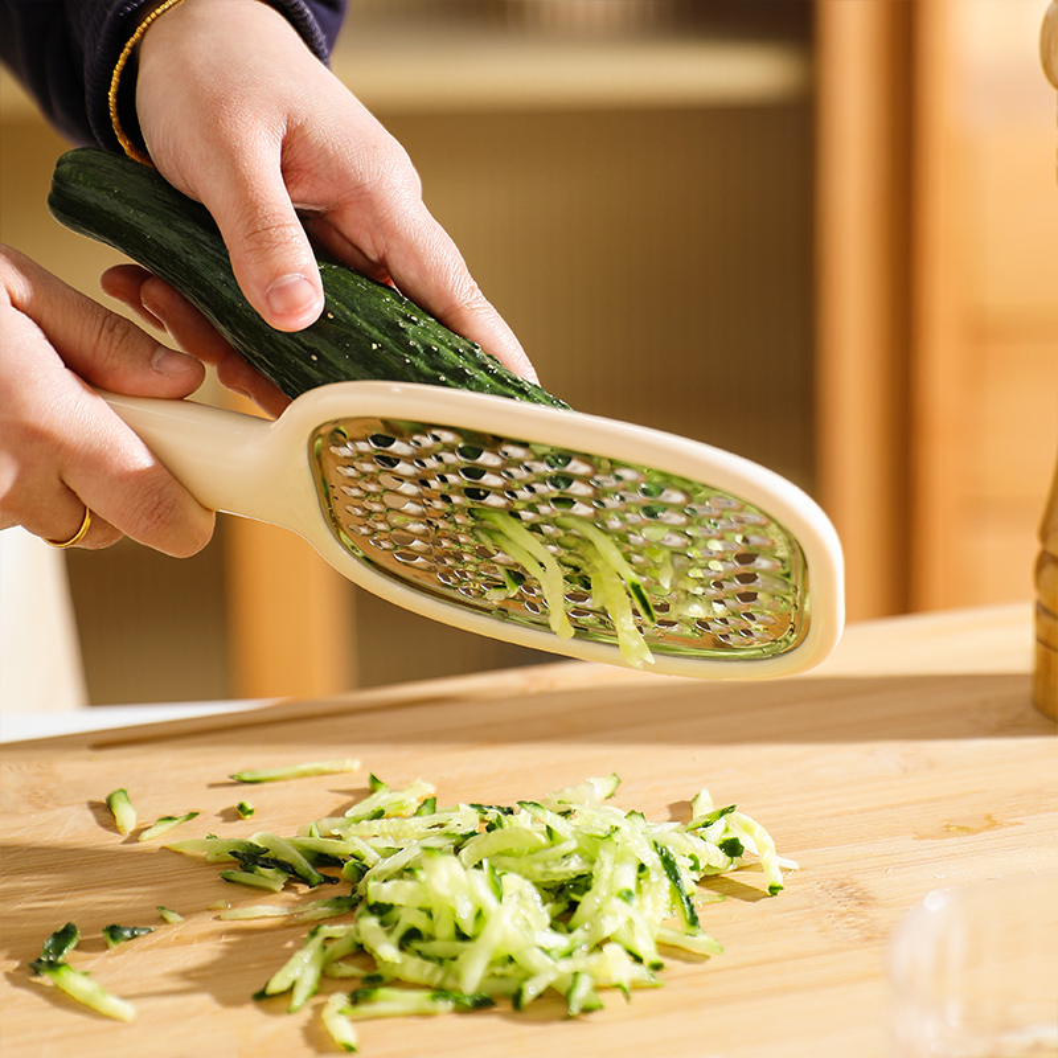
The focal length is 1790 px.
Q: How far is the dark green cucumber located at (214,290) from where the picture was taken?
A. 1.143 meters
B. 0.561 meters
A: B.
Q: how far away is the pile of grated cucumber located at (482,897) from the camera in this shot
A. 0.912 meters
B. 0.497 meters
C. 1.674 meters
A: B.
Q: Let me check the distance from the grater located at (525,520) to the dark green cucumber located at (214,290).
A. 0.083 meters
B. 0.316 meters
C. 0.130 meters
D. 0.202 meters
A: C.
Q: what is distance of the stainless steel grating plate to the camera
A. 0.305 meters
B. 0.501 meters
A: B.
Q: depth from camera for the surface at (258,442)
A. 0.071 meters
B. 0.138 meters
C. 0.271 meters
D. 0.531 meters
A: D.
